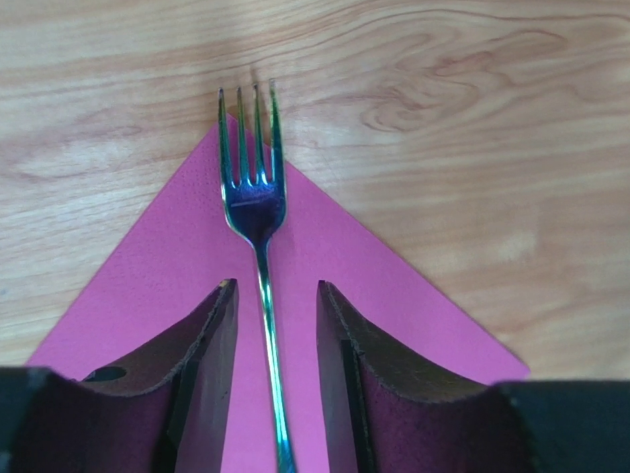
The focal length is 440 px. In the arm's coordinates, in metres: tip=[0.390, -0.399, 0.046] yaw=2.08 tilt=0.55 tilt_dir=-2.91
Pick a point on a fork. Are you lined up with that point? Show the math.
Fork: at (254, 196)
Spot straight below the gripper: (266, 259)
Gap right in the image ≈ -0.005 m
Gap up in the image ≈ 0.027 m
Image right, in the arm's axes = (cos(yaw), sin(yaw)) = (cos(2.08), sin(2.08)) = (-0.487, 0.873)
Image up, in the arm's axes = (-sin(yaw), cos(yaw)) = (-0.873, -0.487)
Move = gap right · image right + gap up · image up = -0.005 · (-0.487, 0.873) + 0.027 · (-0.873, -0.487) = (-0.021, -0.018) m
Goal = tip + move = (0.390, -0.399) + (-0.021, -0.018) = (0.369, -0.417) m
Length of the move = √((-0.021)² + (-0.018)²) = 0.028 m
Lined up (within 0.02 m)? 0.028 ≥ 0.02, so no
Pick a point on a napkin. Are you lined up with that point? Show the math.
Napkin: at (179, 252)
Spot straight below the gripper: (266, 259)
Gap right in the image ≈ -0.033 m
Gap up in the image ≈ 0.004 m
Image right, in the arm's axes = (cos(yaw), sin(yaw)) = (cos(2.08), sin(2.08)) = (-0.487, 0.873)
Image up, in the arm's axes = (-sin(yaw), cos(yaw)) = (-0.873, -0.487)
Move = gap right · image right + gap up · image up = -0.033 · (-0.487, 0.873) + 0.004 · (-0.873, -0.487) = (0.013, -0.031) m
Goal = tip + move = (0.390, -0.399) + (0.013, -0.031) = (0.403, -0.430) m
Length of the move = √(0.013² + (-0.031)²) = 0.034 m
Lined up (within 0.02 m)? 0.034 ≥ 0.02, so no
